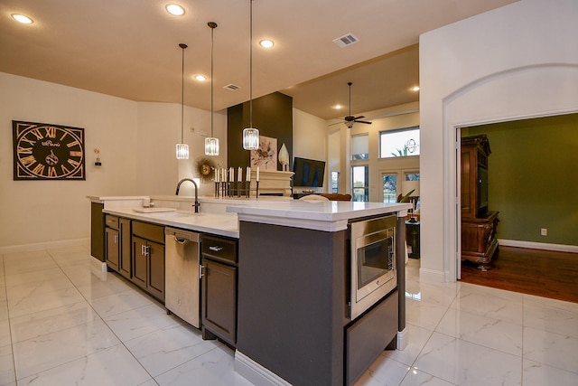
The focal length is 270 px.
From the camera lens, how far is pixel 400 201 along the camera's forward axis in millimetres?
5105

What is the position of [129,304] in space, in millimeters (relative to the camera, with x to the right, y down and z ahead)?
(-1593, 1110, 2695)

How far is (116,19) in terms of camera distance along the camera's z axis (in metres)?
3.13

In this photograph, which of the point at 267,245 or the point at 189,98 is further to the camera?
the point at 189,98

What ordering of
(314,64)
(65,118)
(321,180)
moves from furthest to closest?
(321,180)
(65,118)
(314,64)

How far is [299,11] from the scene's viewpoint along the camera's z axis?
9.84ft

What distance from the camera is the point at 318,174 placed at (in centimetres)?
878

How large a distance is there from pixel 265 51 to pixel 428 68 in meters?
2.20

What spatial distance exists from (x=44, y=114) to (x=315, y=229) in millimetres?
6168

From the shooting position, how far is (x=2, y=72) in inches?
181

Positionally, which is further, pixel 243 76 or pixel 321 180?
pixel 321 180

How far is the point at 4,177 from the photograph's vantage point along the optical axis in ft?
15.3

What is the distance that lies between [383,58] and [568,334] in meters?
4.58

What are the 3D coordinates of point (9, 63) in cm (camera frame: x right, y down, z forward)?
(-443, -205, 428)

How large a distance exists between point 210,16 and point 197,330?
3.28m

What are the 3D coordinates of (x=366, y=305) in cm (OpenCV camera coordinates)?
(44, 64, 154)

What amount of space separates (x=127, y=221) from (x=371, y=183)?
7.30 meters

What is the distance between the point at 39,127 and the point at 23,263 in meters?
2.48

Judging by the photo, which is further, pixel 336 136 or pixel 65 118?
pixel 336 136

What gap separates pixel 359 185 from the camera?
29.9 feet

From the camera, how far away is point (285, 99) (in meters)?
7.13

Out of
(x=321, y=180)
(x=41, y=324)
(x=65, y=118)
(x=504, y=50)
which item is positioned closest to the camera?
(x=41, y=324)

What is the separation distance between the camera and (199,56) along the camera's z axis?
13.3ft
